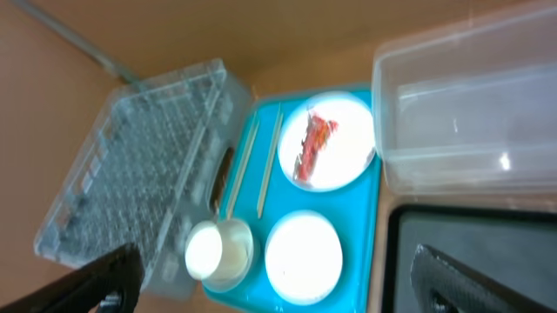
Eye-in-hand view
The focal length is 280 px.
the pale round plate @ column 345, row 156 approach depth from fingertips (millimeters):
375
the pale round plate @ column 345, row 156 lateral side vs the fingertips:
right
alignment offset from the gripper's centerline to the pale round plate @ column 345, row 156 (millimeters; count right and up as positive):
[117, -136]
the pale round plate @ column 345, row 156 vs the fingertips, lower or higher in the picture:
higher
